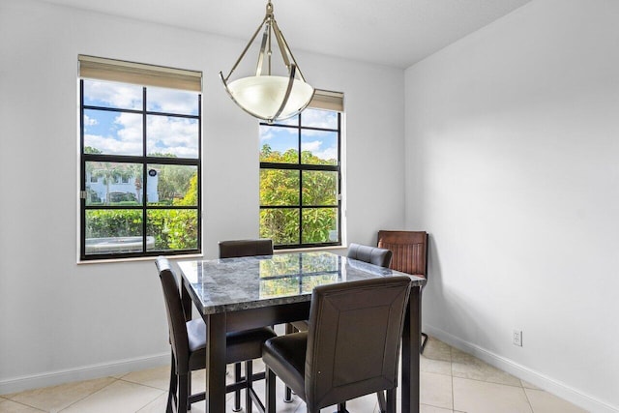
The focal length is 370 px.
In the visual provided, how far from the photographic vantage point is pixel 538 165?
2.57 m

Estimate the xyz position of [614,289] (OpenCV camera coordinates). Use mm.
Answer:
(1769, 482, 2154)

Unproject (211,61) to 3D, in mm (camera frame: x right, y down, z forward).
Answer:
(-808, -1194, 3059)

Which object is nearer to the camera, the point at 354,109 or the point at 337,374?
the point at 337,374

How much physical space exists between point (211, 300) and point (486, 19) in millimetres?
2858

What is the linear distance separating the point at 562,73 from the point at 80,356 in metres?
3.82

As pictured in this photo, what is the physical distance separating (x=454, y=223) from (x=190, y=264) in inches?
89.4

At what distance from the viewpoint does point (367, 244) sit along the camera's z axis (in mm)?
3717

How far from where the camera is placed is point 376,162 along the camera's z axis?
12.3 feet

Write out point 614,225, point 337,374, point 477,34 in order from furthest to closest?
1. point 477,34
2. point 614,225
3. point 337,374

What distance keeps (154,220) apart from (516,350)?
2935 millimetres

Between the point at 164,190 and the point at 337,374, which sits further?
the point at 164,190

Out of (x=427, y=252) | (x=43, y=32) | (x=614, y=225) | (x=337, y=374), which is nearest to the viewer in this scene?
(x=337, y=374)

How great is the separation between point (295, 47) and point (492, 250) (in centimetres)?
241

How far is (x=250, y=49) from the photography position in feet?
10.6

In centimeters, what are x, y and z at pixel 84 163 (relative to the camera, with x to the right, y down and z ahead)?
(-167, -32, 276)

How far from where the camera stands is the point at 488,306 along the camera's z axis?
9.72ft

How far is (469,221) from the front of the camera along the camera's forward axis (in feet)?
10.3

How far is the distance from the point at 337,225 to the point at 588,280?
2.03m

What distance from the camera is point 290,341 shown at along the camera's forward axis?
5.72ft

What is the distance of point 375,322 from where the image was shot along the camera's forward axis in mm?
1496

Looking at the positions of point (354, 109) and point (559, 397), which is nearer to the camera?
point (559, 397)

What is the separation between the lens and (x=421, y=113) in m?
3.68
